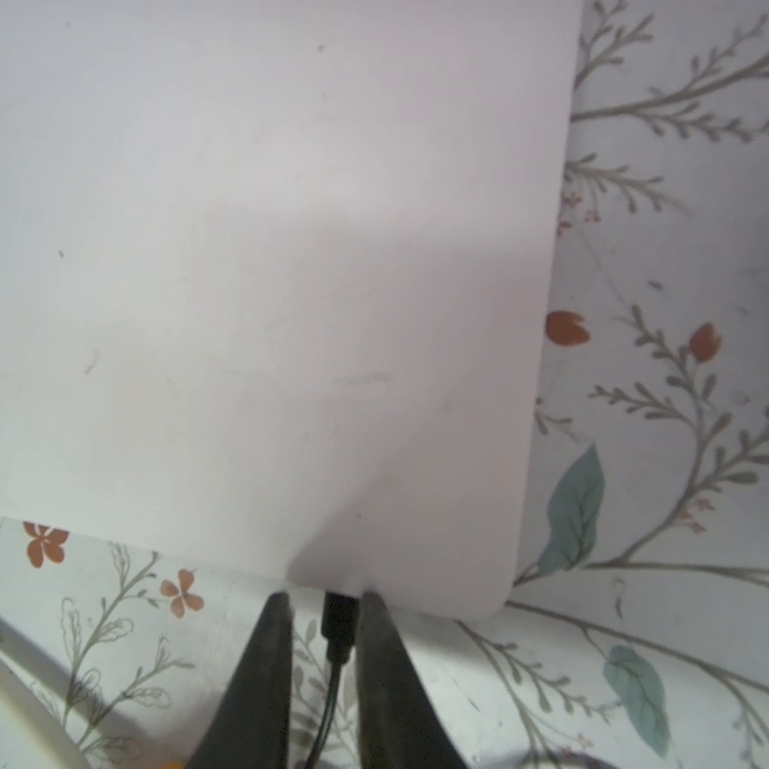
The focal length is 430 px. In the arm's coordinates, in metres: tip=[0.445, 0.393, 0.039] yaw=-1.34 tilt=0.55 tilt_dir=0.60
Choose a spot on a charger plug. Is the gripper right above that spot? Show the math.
Charger plug: at (340, 619)
Going straight down, the gripper lands at: (332, 611)
Gap right in the picture ≈ 0.003 m
Gap up in the picture ≈ -0.002 m
Picture right, in the arm's axes = (cos(yaw), sin(yaw)) = (cos(-1.34), sin(-1.34)) = (0.229, -0.973)
Picture up, in the arm's axes = (-sin(yaw), cos(yaw)) = (0.973, 0.229)
Move = gap right × picture right + gap up × picture up = 0.003 × (0.229, -0.973) + (-0.002) × (0.973, 0.229) = (-0.001, -0.003) m
Goal = tip + move = (0.445, 0.393) + (-0.001, -0.003) = (0.444, 0.390) m
Distance to move = √((-0.001)² + (-0.003)²) = 0.003 m
Lined up (within 0.02 m)? 0.003 < 0.02, so yes
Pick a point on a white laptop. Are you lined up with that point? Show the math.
White laptop: at (147, 267)
Going straight down, the gripper lands at: (332, 611)
Gap right in the picture ≈ -0.040 m
Gap up in the picture ≈ 0.074 m
Picture right, in the arm's axes = (cos(yaw), sin(yaw)) = (cos(-1.34), sin(-1.34)) = (0.229, -0.973)
Picture up, in the arm's axes = (-sin(yaw), cos(yaw)) = (0.973, 0.229)
Move = gap right × picture right + gap up × picture up = -0.040 × (0.229, -0.973) + 0.074 × (0.973, 0.229) = (0.063, 0.056) m
Goal = tip + move = (0.445, 0.393) + (0.063, 0.056) = (0.508, 0.449) m
Distance to move = √(0.063² + 0.056²) = 0.084 m
Lined up (within 0.02 m)? 0.084 ≥ 0.02, so no
